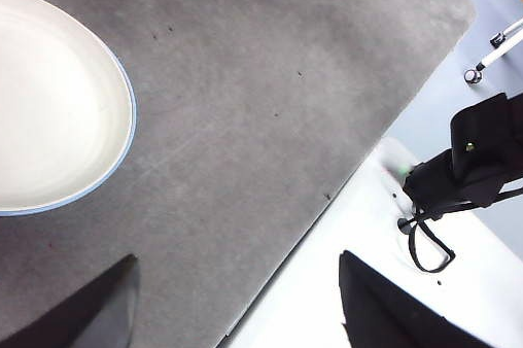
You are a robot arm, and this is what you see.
**Question:** Is the separation between the white plate at pixel (x=21, y=112) and the tool tip below 68 centimeters?
**Answer:** Yes

